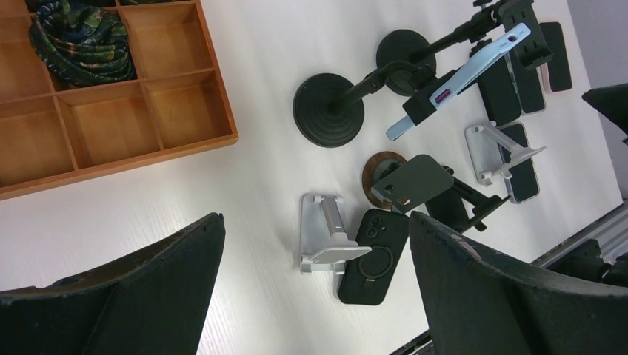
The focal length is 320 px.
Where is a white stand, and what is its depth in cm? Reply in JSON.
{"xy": [326, 248], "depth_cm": 37.6}
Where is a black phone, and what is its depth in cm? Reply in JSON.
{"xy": [382, 233], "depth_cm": 45.2}
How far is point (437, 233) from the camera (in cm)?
11.3
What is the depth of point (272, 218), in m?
0.449
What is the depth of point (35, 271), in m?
0.353
